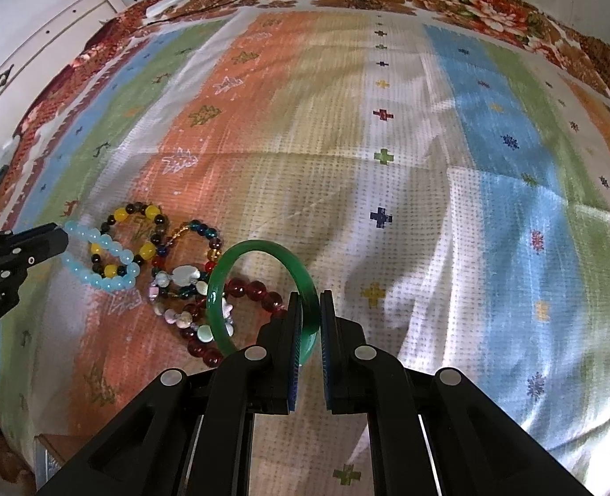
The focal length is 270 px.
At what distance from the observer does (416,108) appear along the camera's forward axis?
0.234 m

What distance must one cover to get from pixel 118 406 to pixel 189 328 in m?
0.097

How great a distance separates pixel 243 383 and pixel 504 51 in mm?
630

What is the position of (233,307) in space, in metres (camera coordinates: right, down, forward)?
(-0.048, 0.040, 0.174)

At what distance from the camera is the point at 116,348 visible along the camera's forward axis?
16.4 cm

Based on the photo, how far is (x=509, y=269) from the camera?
15.9cm

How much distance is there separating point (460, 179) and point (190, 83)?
0.349 meters

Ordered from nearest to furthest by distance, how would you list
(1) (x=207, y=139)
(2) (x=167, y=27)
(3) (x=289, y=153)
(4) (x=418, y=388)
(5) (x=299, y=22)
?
(4) (x=418, y=388)
(3) (x=289, y=153)
(1) (x=207, y=139)
(5) (x=299, y=22)
(2) (x=167, y=27)

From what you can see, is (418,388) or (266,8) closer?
(418,388)

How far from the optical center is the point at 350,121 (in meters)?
0.231

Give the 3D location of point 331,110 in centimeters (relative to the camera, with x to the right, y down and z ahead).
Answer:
(2.5, -13.4, 23.9)

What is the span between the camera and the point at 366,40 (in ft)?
1.007

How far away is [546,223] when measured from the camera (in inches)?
6.67

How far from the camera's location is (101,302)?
18.0 cm

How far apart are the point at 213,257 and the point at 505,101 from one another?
1.247ft

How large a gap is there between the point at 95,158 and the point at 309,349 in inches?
13.46

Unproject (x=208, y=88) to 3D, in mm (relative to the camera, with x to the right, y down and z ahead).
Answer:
(-125, -201, 287)

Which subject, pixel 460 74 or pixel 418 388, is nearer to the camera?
pixel 418 388

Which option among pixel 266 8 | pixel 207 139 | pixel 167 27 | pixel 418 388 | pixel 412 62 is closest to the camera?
pixel 418 388

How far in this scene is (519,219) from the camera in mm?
171

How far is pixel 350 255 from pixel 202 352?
11.7 cm

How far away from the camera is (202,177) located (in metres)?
0.224

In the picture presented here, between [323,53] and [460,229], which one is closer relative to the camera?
[460,229]
